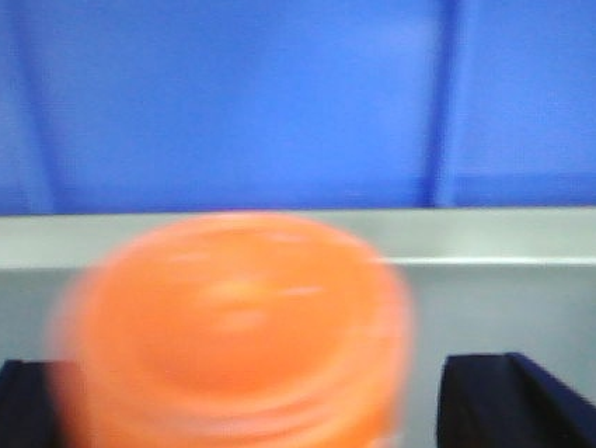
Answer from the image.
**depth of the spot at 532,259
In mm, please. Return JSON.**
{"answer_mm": 246}

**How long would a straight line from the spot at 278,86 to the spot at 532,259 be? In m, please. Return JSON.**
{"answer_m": 0.105}

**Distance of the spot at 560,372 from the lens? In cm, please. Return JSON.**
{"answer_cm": 20.3}

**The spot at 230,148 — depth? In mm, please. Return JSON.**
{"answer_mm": 244}

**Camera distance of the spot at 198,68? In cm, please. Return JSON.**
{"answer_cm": 22.7}

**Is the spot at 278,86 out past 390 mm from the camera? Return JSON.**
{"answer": false}

